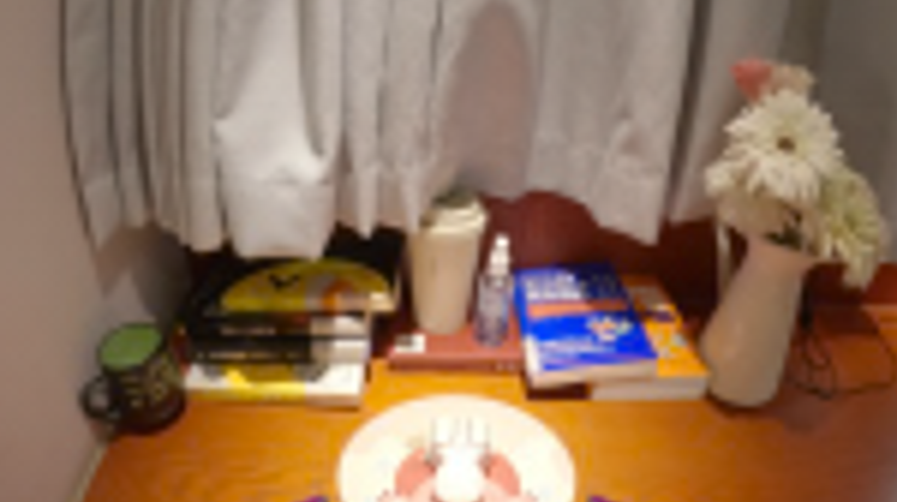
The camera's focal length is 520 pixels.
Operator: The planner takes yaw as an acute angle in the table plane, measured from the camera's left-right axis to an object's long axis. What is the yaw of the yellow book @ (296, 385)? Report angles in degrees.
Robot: Approximately 1 degree
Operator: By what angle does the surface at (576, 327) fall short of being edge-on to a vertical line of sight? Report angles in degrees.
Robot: Approximately 83 degrees
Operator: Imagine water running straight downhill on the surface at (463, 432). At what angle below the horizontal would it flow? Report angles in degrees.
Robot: Approximately 18 degrees
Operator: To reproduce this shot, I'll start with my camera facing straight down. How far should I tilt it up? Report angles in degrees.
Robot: Approximately 61 degrees
